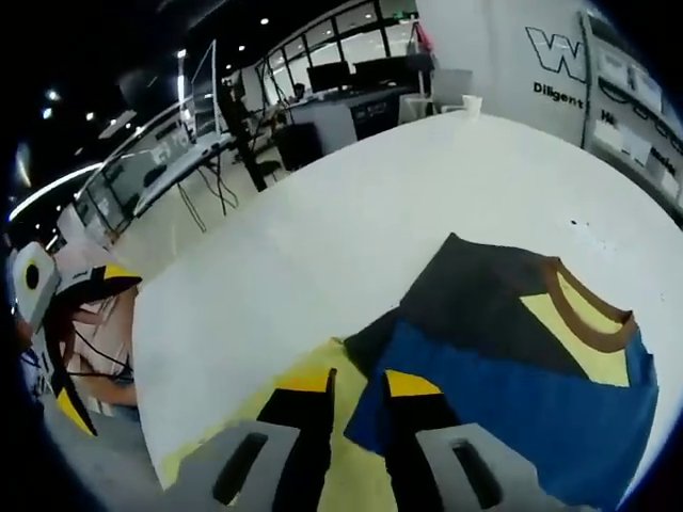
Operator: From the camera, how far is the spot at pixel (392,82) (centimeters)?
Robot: 185.7 cm
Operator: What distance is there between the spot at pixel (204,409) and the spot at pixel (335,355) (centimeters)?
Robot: 14.0 cm
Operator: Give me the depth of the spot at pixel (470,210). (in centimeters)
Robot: 24.9 cm
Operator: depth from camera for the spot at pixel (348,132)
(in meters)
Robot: 1.785 m
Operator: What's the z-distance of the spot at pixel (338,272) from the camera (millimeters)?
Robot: 223 mm
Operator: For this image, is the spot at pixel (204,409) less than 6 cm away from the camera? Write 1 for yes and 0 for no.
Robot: 0
